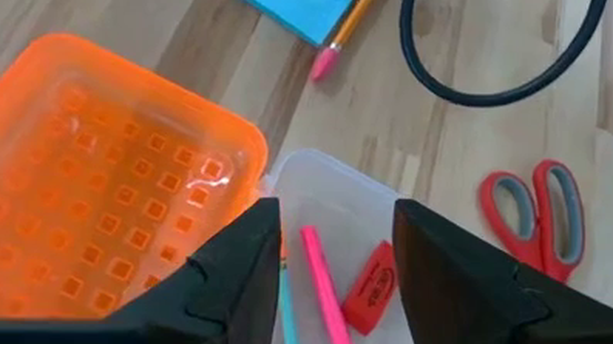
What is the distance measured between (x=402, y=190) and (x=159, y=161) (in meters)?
0.150

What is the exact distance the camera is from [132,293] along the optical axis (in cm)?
25.6

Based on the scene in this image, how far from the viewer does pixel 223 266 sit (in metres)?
0.074

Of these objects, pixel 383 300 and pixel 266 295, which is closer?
pixel 266 295

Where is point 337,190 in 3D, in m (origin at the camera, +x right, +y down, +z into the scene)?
(0.017, 0.010, 0.287)

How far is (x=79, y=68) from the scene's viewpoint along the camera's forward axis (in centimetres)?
26.8

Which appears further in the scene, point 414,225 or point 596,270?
point 596,270

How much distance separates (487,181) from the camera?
0.335 metres

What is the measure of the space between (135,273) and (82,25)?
152 mm

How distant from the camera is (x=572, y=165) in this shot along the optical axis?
1.203 feet

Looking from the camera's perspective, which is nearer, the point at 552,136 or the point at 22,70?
the point at 22,70

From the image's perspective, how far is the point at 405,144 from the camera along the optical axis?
1.089 ft

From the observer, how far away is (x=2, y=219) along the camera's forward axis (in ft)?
0.809

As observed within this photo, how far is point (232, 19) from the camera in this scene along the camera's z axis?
0.324 metres

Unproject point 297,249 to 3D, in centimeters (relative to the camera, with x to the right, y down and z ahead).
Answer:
(-0.5, 4.3, 28.6)

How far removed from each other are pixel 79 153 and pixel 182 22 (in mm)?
107

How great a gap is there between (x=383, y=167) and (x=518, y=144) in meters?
0.110
